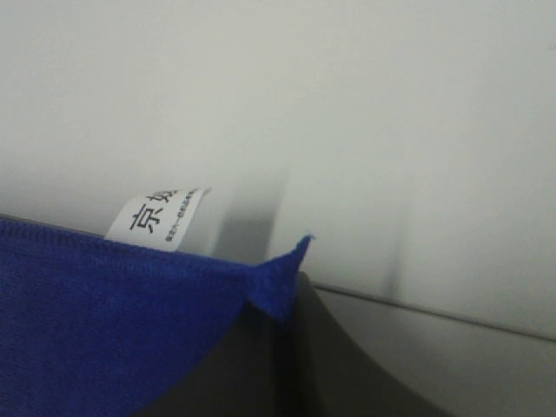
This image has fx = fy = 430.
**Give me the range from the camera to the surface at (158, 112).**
21.7 cm.

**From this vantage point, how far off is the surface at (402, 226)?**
Approximately 16.0 cm.

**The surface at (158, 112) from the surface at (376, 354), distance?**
roughly 15.0 cm

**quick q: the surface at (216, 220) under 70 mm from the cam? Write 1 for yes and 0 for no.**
0

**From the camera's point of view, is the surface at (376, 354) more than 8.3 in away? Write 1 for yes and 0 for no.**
0

